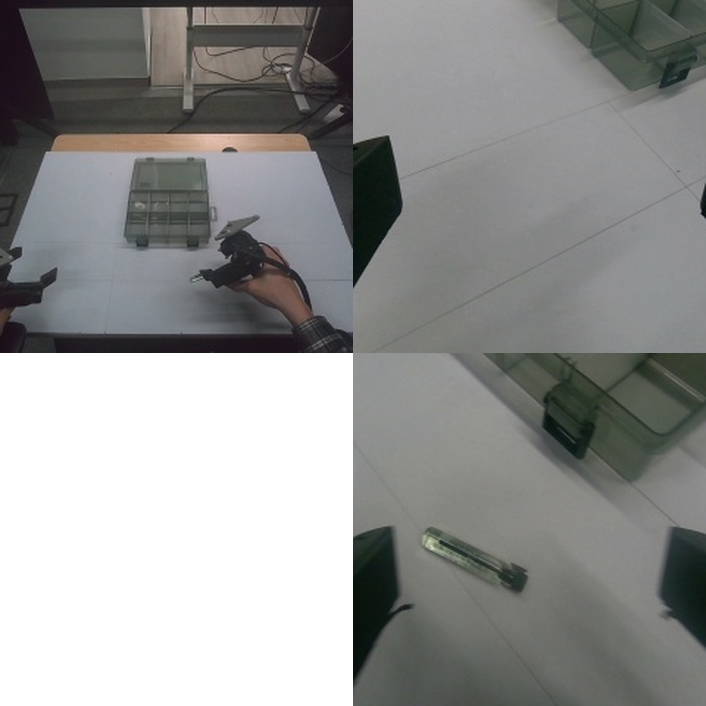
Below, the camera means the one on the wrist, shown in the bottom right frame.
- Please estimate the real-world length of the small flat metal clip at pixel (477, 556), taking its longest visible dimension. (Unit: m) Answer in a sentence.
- Physically, the small flat metal clip at pixel (477, 556) is about 0.054 metres in length.
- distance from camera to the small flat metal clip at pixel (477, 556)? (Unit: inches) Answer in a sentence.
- Along the camera's viewing axis, the small flat metal clip at pixel (477, 556) is 5.9 inches out.
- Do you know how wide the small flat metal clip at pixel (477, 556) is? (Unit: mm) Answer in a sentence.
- A gripper closing on the small flat metal clip at pixel (477, 556) needs an opening of about 12 millimetres.
